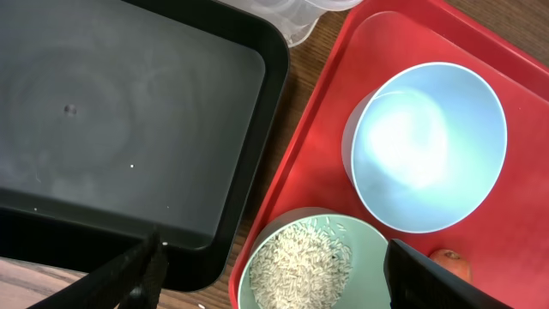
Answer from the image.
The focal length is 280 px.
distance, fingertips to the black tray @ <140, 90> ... 16.6 cm.
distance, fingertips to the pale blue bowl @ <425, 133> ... 20.2 cm.
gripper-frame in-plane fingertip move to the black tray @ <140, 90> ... Left: 9.8 cm, then up: 2.6 cm.
